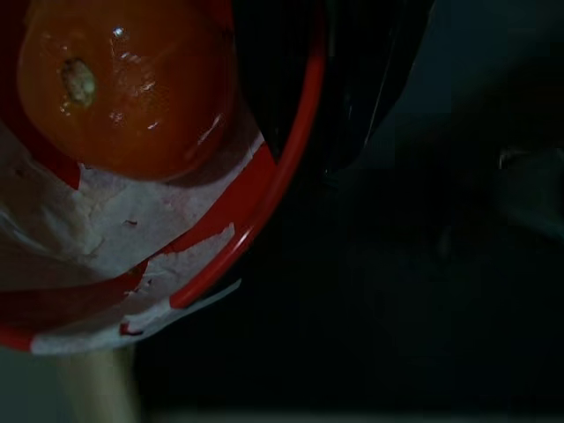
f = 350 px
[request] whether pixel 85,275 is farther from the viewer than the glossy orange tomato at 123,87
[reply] yep
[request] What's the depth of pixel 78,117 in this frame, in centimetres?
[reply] 9.8 cm, roughly.
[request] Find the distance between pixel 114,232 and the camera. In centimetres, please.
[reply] Somewhere near 13.5 cm.
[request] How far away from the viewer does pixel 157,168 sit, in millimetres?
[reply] About 104 mm.
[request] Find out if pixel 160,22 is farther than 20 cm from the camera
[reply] nope
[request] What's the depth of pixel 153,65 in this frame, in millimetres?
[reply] Somewhere near 89 mm.
